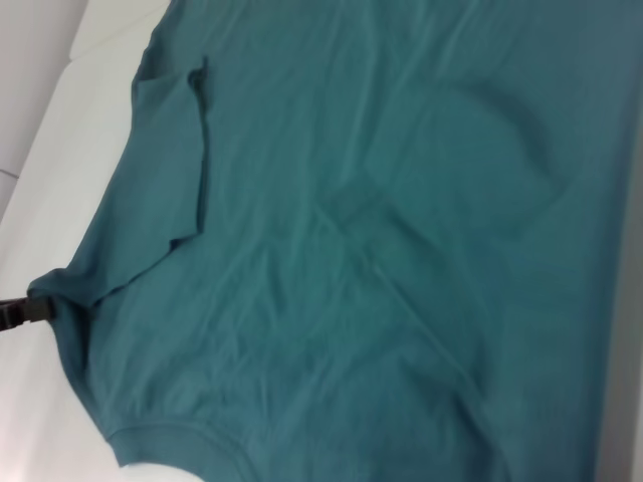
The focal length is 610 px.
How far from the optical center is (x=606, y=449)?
20.3 cm

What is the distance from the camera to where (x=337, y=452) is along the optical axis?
0.270m

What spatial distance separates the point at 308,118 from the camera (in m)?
0.383

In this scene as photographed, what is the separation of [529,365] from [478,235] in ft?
0.196

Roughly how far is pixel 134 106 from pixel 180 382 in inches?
11.54

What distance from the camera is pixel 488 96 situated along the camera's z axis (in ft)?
0.924

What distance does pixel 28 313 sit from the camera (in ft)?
1.616

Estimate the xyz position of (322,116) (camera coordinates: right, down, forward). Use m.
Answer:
(-0.003, -0.078, 0.374)

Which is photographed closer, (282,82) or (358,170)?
(358,170)

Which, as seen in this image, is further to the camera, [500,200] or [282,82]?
[282,82]

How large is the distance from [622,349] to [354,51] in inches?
9.44

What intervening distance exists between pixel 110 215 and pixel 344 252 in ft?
0.979

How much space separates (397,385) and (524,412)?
5.8cm

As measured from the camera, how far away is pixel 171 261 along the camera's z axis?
1.448ft

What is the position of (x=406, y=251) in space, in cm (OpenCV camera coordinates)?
(3.7, 0.3, 28.4)

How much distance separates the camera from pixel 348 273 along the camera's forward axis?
0.307 m

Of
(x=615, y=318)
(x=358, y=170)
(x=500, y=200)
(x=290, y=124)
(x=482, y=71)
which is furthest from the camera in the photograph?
(x=290, y=124)

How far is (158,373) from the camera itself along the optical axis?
1.312 ft

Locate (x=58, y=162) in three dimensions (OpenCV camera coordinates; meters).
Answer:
(-0.318, -0.097, 0.727)

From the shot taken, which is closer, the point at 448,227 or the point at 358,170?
the point at 448,227

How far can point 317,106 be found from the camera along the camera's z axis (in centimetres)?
38.0

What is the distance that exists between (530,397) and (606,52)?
14.0cm

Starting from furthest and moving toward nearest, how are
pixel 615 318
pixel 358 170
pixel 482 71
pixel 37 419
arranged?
pixel 37 419 → pixel 358 170 → pixel 482 71 → pixel 615 318
